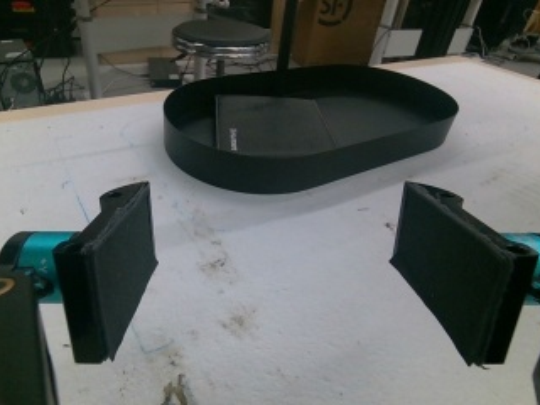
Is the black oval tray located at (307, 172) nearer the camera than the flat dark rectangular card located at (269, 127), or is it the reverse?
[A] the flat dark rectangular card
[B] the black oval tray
[B]
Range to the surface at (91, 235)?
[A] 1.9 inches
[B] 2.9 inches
[B]
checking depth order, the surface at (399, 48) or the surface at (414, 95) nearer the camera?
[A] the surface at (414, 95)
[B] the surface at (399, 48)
[A]
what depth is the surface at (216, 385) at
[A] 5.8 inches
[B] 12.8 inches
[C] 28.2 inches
[A]
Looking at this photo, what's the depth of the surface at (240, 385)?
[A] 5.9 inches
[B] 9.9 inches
[A]
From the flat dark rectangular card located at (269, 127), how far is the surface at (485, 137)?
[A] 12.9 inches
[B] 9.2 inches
[B]
